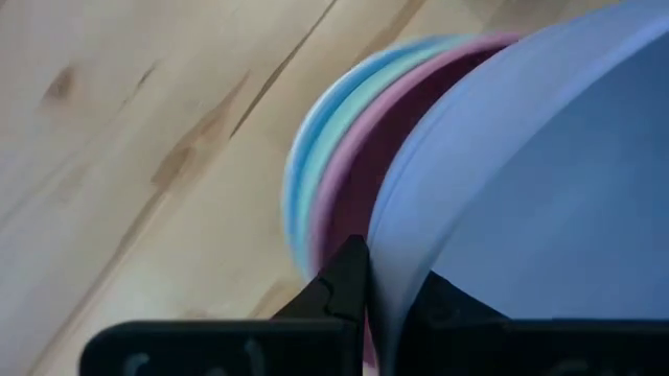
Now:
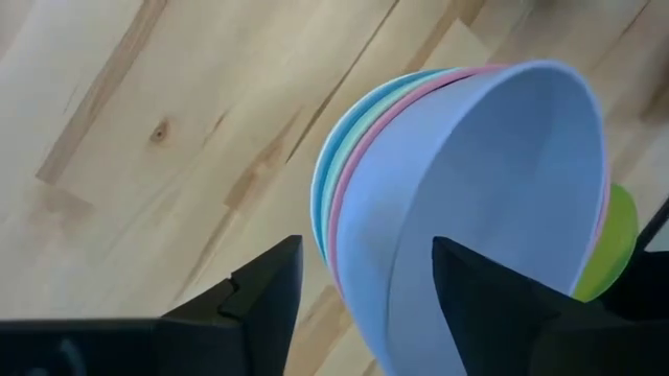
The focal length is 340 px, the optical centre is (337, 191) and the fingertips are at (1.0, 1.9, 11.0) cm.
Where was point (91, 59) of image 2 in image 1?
out of view
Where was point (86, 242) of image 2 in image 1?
out of view
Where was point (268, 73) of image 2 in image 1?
[207, 24]
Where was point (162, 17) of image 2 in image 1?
out of view
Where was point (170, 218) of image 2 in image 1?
[81, 195]
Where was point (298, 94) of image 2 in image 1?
[246, 55]
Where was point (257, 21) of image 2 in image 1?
out of view
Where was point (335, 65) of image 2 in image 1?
[292, 23]
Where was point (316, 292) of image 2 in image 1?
[266, 285]
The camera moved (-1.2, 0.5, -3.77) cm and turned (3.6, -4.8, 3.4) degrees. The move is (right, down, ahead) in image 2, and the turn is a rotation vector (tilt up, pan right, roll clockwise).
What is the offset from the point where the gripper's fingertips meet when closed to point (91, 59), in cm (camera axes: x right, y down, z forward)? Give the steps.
Same point in image 1: out of view, so can't triangulate
Depth ≈ 21.1 cm
Right of the camera ≈ -15.5 cm
Down from the camera ≈ -8.4 cm
Offset = (right, down, depth) − fingertips = (-15.5, -8.4, 21.1) − (1.0, 1.9, 11.0) = (-16.5, -10.3, 10.1) cm
Is that point where the fingertips would close? no
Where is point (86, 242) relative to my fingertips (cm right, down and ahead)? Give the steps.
Same point in image 1: out of view, so can't triangulate
Depth ≈ 23.8 cm
Right of the camera ≈ -17.8 cm
Down from the camera ≈ 3.6 cm
Offset = (right, down, depth) − fingertips = (-17.8, 3.6, 23.8) − (1.0, 1.9, 11.0) = (-18.8, 1.7, 12.8) cm
Is that point where the fingertips would close? no
